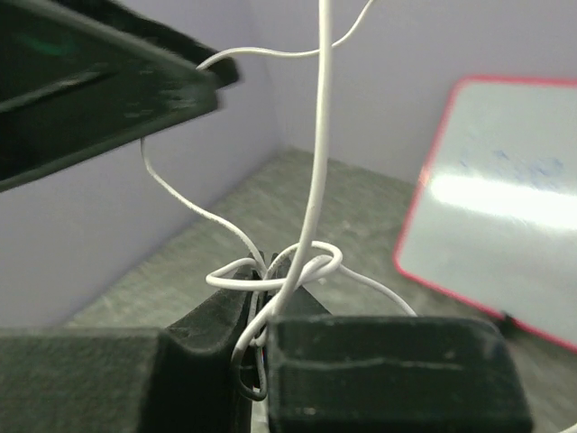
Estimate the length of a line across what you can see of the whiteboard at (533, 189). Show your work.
Actual size ≈ 30.9 cm
Endpoints: (527, 329), (538, 80)
Apparent size = sqrt((538 - 527)^2 + (329 - 80)^2) = 249 px
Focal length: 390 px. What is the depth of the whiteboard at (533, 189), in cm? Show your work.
Distance from the camera = focal length * actual size / apparent size = 390 * 30.9 / 249 = 48.4 cm
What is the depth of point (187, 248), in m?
0.758
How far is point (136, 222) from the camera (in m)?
0.743
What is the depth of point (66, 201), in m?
0.641
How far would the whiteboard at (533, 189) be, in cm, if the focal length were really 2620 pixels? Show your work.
Distance from the camera = focal length * actual size / apparent size = 2620 * 30.9 / 249 = 325.1 cm
